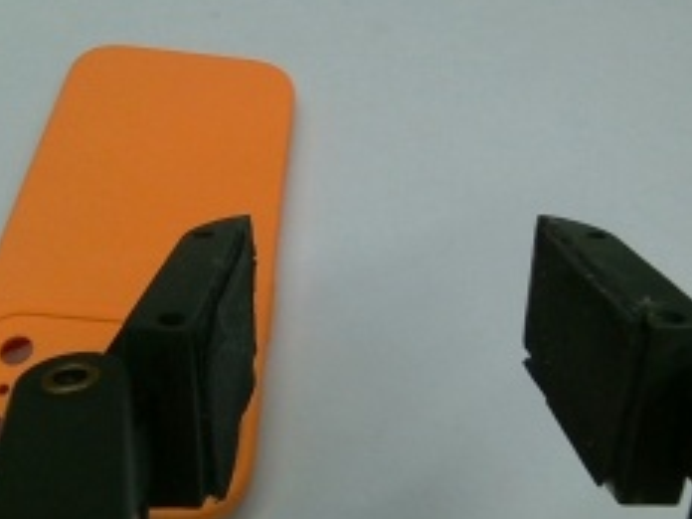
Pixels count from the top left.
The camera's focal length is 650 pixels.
Query: How far off is the spot at <7, 141> from whoever took this picture in cm? Round it.
Result: ~21 centimeters
Query: Along the viewing direction, how far away is the spot at <669, 174> in cm? Round it.
Result: ~23 centimeters
Query: Checking: how far is the spot at <43, 442> from the spot at <669, 174> in cm? Round it.
Result: ~23 centimeters
Query: what is distance of the spot at <37, 96> to the camera
I need it in cm. Round it.
Result: ~22 centimeters
Query: the depth at the spot at <90, 392> in cm? Round it.
Result: ~7 centimeters
Query: Which object has the greater depth, the spot at <657, 275> or the spot at <43, 442>?
Result: the spot at <657, 275>
Query: What's the range from the camera to the spot at <222, 260> in cm? Round it.
Result: ~9 centimeters
